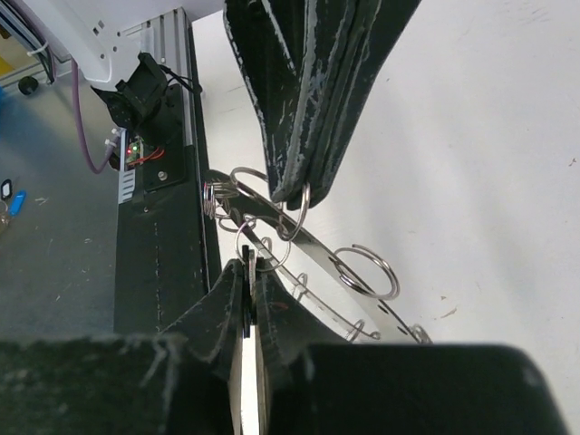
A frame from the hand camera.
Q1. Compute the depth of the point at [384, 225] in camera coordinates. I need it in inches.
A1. 18.2in.

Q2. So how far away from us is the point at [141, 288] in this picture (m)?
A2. 0.498m.

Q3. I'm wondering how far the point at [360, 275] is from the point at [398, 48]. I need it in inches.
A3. 13.3in.

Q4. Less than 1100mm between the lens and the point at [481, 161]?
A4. Yes.

